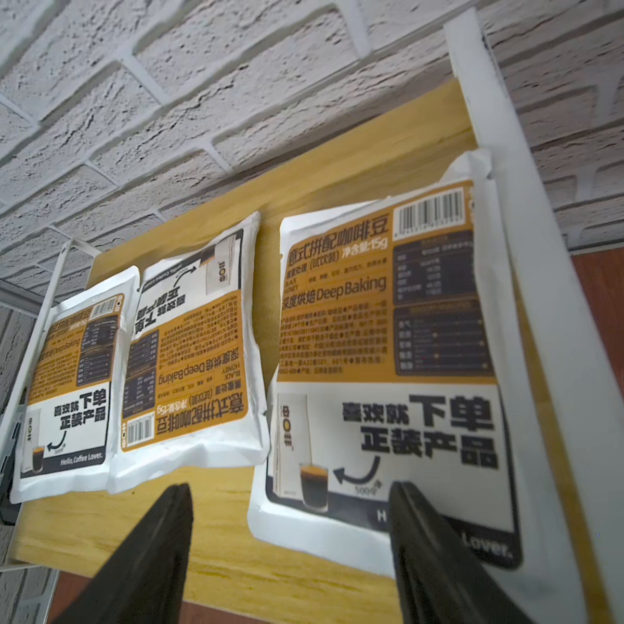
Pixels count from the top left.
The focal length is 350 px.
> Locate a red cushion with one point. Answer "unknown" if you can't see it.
unknown
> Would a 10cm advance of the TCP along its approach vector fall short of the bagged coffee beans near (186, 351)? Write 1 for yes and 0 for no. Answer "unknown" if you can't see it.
0
